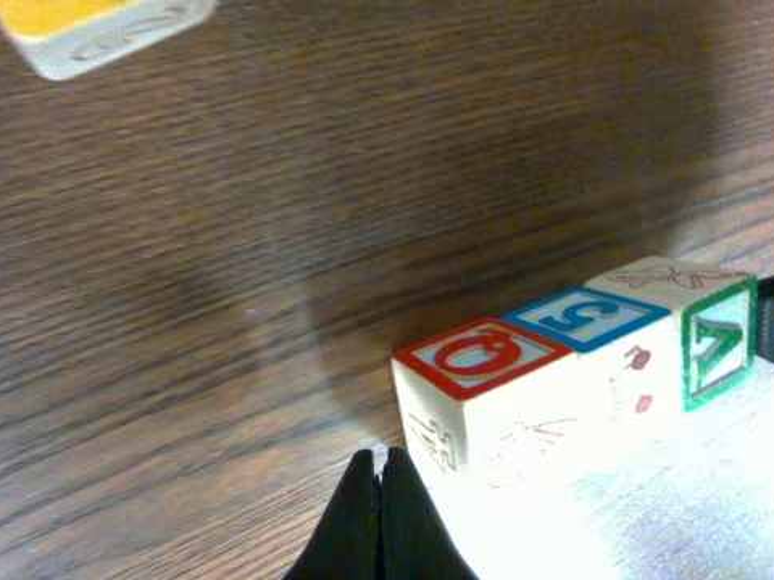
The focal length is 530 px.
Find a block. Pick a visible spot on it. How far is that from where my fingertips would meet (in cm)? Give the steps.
Where the fingertips would meet: at (380, 476), depth ≈ 9.5 cm
Block: at (708, 295), depth ≈ 12.4 cm
Forward = object depth - fingertip depth = 12.4 - 9.5 = 2.9 cm
Right of the fingertips ≈ 7.8 cm
Down from the fingertips ≈ -3.3 cm
Total distance = √(forward² + right² + down²) = √(2.9² + 7.8² + (-3.3)²) = 9.0 cm
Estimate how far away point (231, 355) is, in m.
0.107
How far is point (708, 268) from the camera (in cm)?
13.9
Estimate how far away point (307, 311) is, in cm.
11.2
